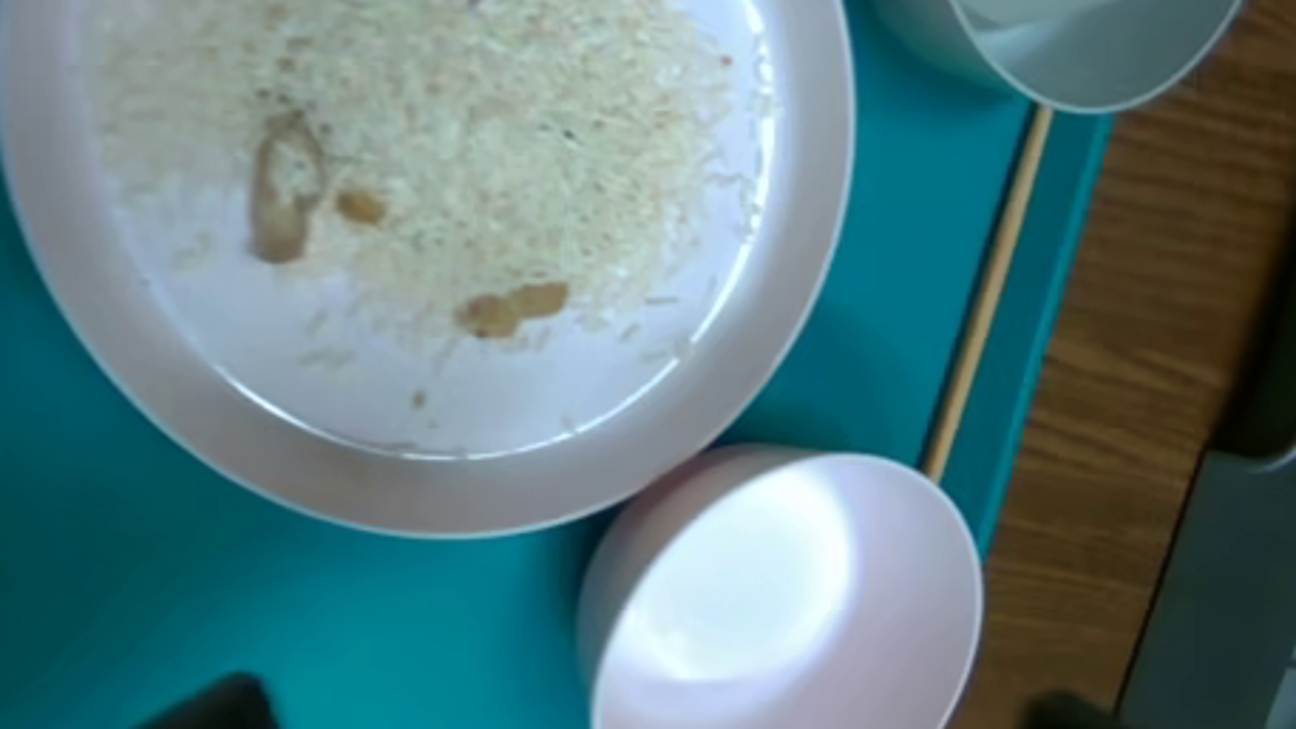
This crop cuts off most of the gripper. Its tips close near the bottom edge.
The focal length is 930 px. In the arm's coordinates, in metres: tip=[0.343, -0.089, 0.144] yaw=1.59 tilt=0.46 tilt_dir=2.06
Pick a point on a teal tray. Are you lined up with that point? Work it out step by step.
Teal tray: at (66, 577)
Where the gripper would land: (406, 393)
Error right in the image ~ -0.079 m
Error up in the image ~ -0.038 m
Image right, in the arm's axes = (cos(yaw), sin(yaw)) = (cos(1.59), sin(1.59)) = (-0.019, 1.000)
Image up, in the arm's axes = (-sin(yaw), cos(yaw)) = (-1.000, -0.019)
Move = error right * image right + error up * image up = -0.079 * (-0.019, 1.000) + (-0.038) * (-1.000, -0.019) = (0.040, -0.078) m
Target = tip + move = (0.343, -0.089) + (0.040, -0.078) = (0.383, -0.167) m
Length of the move = sqrt(0.040**2 + (-0.078)**2) = 0.088 m
Lined up (within 0.02 m)? 0.088 >= 0.02, so no
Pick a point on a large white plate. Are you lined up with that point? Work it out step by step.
Large white plate: at (557, 424)
Where the gripper would land: (406, 393)
Error right in the image ~ 0.038 m
Error up in the image ~ -0.012 m
Image right, in the arm's axes = (cos(yaw), sin(yaw)) = (cos(1.59), sin(1.59)) = (-0.019, 1.000)
Image up, in the arm's axes = (-sin(yaw), cos(yaw)) = (-1.000, -0.019)
Move = error right * image right + error up * image up = 0.038 * (-0.019, 1.000) + (-0.012) * (-1.000, -0.019) = (0.011, 0.038) m
Target = tip + move = (0.343, -0.089) + (0.011, 0.038) = (0.354, -0.051) m
Length of the move = sqrt(0.011**2 + 0.038**2) = 0.040 m
Lined up (within 0.02 m)? 0.040 >= 0.02, so no
